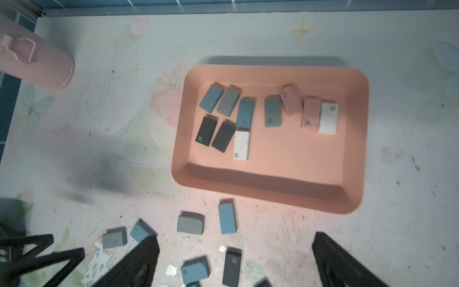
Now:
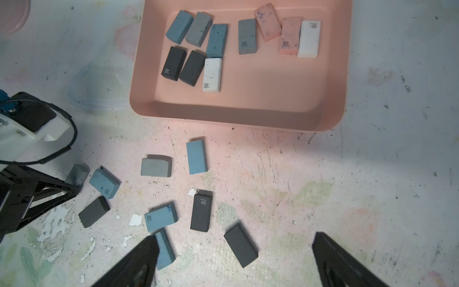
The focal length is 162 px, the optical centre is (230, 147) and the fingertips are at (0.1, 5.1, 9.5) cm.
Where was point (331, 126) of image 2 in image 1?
[351, 210]
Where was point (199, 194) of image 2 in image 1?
[230, 252]
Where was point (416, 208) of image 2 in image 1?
[427, 278]
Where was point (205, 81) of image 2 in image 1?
[235, 151]
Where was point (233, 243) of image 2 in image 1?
out of view
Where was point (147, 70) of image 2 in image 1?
[183, 138]
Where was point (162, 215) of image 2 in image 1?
[197, 270]
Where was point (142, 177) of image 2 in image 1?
[177, 232]
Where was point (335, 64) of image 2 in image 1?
[352, 144]
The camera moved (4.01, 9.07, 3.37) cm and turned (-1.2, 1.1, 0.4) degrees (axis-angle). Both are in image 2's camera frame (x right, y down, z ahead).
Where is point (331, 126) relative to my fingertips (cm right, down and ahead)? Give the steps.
In image 1: (351, 210)
Lens distortion: small, but non-square pixels can throw off triangulation
Estimated depth ≈ 18.3 cm
Right of the camera ≈ 11.4 cm
Down from the camera ≈ -2.2 cm
Offset = (right, down, depth) - fingertips = (11.4, -2.2, 18.3) - (0.1, 5.1, 9.5) = (11.3, -7.3, 8.8) cm
Would closing now pinch that exact spot? no
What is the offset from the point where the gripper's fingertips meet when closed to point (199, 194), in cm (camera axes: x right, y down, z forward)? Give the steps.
In image 1: (230, 252)
Lens distortion: small, but non-square pixels can throw off triangulation
Estimated depth ≈ 23.0 cm
Right of the camera ≈ -4.5 cm
Down from the camera ≈ 6.2 cm
Offset = (right, down, depth) - fingertips = (-4.5, 6.2, 23.0) - (0.1, 5.1, 9.5) = (-4.6, 1.1, 13.5) cm
Would closing now pinch that exact spot? no
